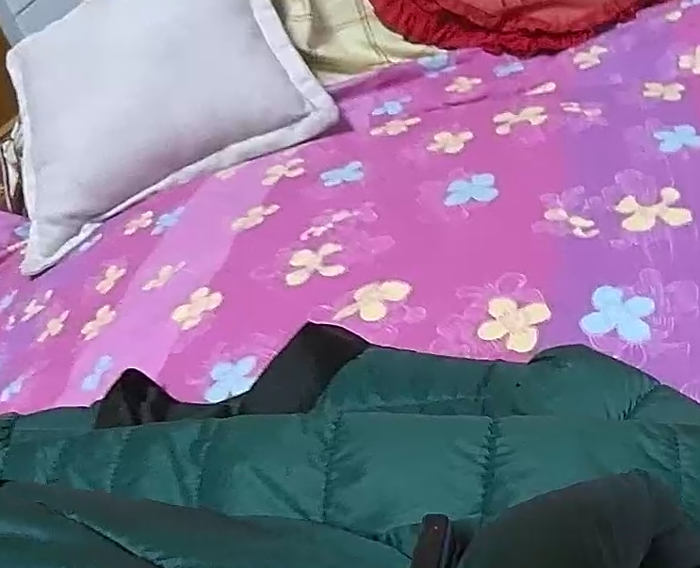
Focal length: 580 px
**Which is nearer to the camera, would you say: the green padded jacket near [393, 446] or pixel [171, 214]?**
The green padded jacket near [393, 446].

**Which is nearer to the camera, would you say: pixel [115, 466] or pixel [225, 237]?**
Pixel [115, 466].

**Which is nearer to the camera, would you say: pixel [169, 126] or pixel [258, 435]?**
Pixel [258, 435].

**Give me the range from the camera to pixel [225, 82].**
Approximately 645mm.

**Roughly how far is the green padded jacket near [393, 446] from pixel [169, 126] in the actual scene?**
Approximately 569mm.

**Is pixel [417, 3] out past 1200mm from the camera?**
No.

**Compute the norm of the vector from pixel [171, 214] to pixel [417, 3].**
Approximately 427mm.

